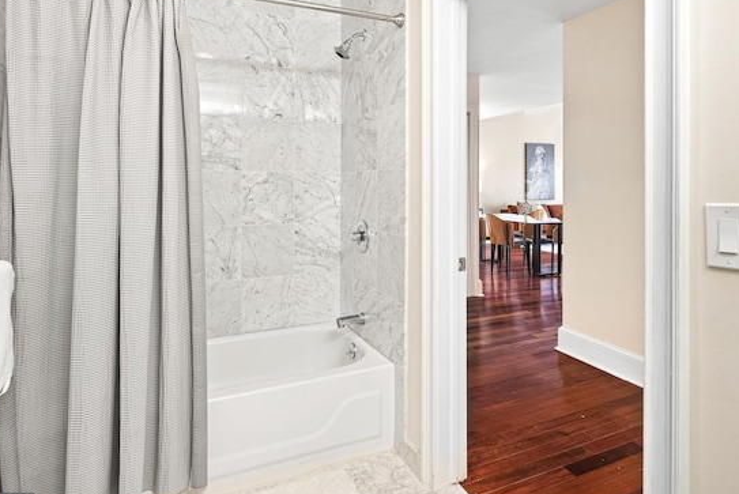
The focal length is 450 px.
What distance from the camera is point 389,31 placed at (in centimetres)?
208

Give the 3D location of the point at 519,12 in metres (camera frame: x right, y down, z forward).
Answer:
(1.05, -1.63, 3.09)

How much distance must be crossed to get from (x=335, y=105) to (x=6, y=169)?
5.45ft

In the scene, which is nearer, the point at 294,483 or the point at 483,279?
the point at 294,483

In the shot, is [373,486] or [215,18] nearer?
[373,486]

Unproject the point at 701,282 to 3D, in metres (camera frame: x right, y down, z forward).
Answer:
(0.64, 0.07, 0.86)

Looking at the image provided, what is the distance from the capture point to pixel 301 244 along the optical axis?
8.84 feet

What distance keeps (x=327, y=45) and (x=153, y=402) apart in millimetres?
2083

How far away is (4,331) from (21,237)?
1.28 ft

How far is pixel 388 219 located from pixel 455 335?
64 centimetres

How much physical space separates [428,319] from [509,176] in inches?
295

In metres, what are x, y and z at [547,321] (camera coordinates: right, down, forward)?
(1.62, 0.68, 4.12)

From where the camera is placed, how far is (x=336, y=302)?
2.82m

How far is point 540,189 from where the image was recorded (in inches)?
348

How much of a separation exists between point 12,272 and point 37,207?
0.26 metres

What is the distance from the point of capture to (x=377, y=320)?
2.29 meters

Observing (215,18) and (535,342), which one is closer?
(215,18)

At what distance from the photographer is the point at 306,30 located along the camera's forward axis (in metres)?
2.60

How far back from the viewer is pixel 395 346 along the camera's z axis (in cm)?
211

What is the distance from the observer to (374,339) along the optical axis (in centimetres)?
231

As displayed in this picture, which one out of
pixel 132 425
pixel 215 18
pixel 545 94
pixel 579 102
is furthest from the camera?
pixel 545 94

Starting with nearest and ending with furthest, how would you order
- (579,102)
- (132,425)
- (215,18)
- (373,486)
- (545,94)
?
1. (132,425)
2. (373,486)
3. (215,18)
4. (579,102)
5. (545,94)

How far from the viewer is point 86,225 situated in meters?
1.54
